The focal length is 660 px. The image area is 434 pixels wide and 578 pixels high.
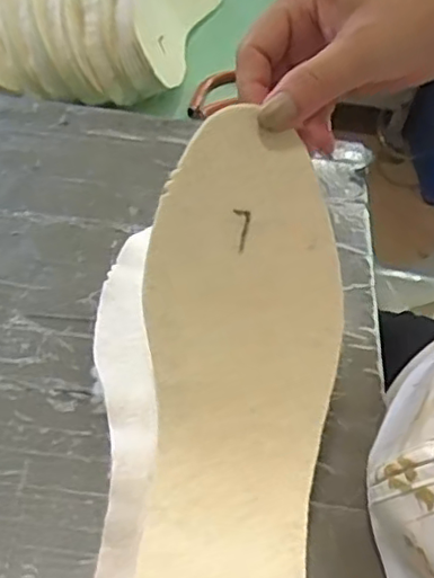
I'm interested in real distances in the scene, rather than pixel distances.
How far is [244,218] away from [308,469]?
122 mm

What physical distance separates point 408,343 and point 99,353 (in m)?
0.240

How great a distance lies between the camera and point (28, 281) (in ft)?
1.303

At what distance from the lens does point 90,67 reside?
0.551 m

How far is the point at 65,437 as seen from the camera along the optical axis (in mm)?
334

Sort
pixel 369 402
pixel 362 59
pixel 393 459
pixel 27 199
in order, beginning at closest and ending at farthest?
pixel 393 459
pixel 362 59
pixel 369 402
pixel 27 199

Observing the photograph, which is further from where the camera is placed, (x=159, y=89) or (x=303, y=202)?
(x=159, y=89)

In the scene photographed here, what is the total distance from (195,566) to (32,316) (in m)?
0.188

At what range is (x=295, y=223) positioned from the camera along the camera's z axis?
1.089 feet

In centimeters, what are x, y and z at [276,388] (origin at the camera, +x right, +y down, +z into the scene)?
(2.8, 4.7, 31.0)

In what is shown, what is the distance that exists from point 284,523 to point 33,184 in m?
0.291

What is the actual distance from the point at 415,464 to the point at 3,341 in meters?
0.227

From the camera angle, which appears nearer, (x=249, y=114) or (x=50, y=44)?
(x=249, y=114)

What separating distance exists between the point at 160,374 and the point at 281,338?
0.061m

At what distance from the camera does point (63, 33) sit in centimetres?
55.3

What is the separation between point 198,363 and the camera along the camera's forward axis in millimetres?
306

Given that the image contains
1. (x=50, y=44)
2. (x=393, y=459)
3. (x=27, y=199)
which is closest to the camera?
(x=393, y=459)

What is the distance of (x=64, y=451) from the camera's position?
1.080 feet

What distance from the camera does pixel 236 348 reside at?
0.312m

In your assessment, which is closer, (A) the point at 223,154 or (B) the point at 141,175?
(A) the point at 223,154

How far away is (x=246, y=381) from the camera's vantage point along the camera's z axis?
30.8 cm

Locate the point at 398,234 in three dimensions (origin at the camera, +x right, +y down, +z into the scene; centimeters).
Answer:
(45.1, -13.2, 171.3)

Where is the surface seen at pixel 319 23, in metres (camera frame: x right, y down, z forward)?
(0.049, -0.129, 0.338)
